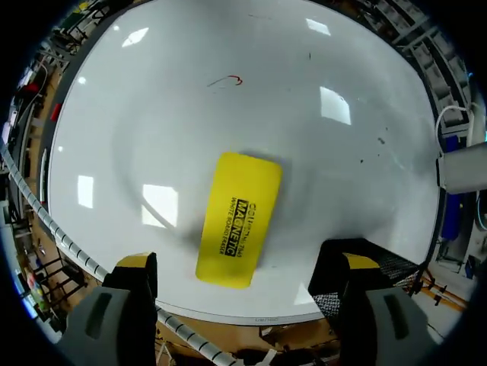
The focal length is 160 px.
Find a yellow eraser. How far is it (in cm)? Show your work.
Pixel: (246, 181)
Edges: (206, 213), (267, 228)
Span in the image = √((267 − 206)² + (228 − 213)²) = 63 px
Real span ≈ 4.7 cm
Depth = focal length × real span / span in the image = 160 × 4.7 / 63 = 11.9 cm
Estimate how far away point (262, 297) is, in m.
0.149
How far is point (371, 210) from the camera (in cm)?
15.5
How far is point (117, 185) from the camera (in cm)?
13.5
